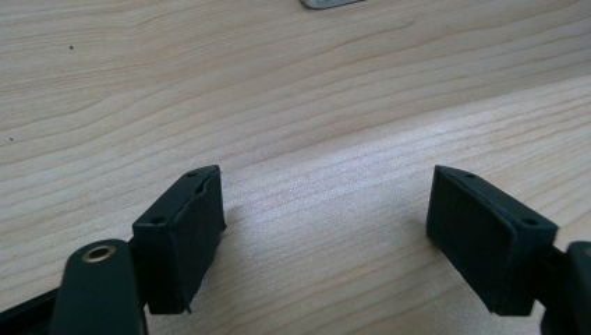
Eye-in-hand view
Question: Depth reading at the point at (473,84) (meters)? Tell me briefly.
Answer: Estimated at 0.142 m.

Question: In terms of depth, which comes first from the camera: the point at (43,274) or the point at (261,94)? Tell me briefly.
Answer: The point at (43,274) is closest.

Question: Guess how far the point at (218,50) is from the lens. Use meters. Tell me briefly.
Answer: 0.154 m from the camera.

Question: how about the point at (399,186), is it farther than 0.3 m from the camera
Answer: no

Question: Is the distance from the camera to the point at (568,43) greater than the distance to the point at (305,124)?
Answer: yes

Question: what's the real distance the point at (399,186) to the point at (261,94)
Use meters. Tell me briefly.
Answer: Looks like 0.073 m.

